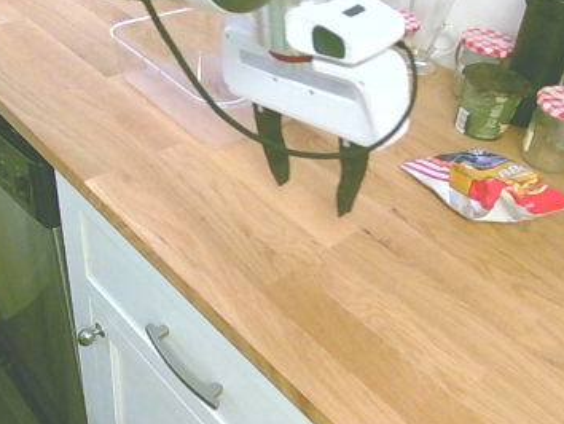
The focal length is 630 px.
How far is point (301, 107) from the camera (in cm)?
55.9
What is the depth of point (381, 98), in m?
0.49
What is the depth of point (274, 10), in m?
0.49
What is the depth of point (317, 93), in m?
0.54
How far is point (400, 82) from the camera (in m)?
0.50
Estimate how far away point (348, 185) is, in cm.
57.6
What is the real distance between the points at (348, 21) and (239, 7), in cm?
10.2
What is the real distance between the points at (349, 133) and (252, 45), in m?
0.12
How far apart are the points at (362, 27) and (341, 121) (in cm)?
8.6
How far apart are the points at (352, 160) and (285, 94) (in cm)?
8.4
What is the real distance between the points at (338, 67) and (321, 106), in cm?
5.6
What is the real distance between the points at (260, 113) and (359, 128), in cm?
13.5
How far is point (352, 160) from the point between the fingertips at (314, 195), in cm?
9.2
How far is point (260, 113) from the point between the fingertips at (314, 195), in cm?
9.9
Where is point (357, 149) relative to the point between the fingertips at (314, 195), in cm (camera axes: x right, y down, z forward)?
3.1, -4.2, -8.6
